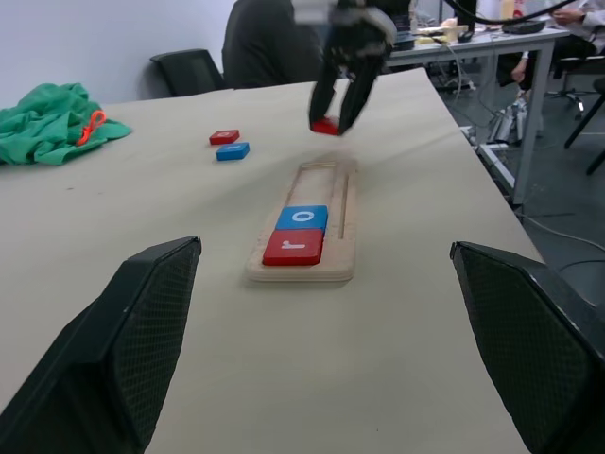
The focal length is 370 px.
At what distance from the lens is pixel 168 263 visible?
0.257ft

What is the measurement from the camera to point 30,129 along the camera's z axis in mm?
469

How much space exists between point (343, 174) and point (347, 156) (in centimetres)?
5.1

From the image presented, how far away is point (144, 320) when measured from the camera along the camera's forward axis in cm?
6.6

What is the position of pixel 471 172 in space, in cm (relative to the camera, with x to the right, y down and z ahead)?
(13.0, -4.4, 28.5)

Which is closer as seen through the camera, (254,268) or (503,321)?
(503,321)

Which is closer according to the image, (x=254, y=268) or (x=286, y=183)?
(x=254, y=268)

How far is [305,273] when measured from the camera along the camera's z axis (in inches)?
7.59

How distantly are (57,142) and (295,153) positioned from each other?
31.9 cm

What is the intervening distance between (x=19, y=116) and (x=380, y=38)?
0.485m

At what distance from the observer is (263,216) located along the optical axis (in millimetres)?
264

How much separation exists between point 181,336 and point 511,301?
0.237 feet

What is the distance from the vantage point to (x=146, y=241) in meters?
0.254

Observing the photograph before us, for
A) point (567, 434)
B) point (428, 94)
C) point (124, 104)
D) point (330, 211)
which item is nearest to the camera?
point (567, 434)

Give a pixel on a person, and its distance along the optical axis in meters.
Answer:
(275, 43), 0.927 meters

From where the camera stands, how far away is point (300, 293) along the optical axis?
0.189 m

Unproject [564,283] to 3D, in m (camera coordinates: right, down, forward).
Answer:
(0.049, 0.010, 0.068)

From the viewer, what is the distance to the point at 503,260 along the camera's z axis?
3.10 inches
